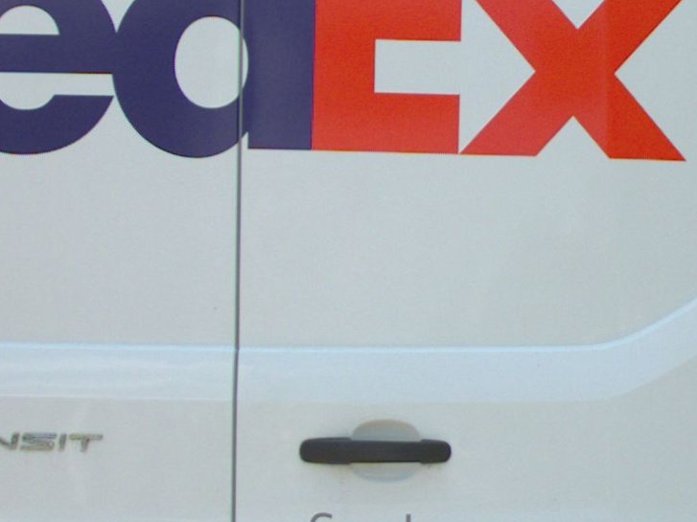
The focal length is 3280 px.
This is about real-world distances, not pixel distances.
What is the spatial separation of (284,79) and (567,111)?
17.8 inches

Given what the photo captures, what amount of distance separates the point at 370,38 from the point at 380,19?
4 cm

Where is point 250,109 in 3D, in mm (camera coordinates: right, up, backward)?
(-154, 237, -5205)

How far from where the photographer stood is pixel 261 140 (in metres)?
5.21

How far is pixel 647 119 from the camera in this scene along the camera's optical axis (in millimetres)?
5245

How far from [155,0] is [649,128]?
2.66 ft

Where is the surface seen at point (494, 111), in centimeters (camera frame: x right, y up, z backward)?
(23, 23, -518)

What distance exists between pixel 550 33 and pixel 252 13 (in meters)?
0.48

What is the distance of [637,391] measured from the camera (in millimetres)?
5161

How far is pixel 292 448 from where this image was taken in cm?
514

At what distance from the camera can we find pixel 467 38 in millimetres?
5210

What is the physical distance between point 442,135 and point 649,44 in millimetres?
366

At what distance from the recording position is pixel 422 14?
17.1 ft

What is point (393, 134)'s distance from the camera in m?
5.21

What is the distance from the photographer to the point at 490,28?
5.24 metres

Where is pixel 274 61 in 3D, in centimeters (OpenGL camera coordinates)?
(-12, 31, -520)

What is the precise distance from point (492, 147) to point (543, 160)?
0.27 feet

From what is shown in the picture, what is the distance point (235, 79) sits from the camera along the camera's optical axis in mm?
5247
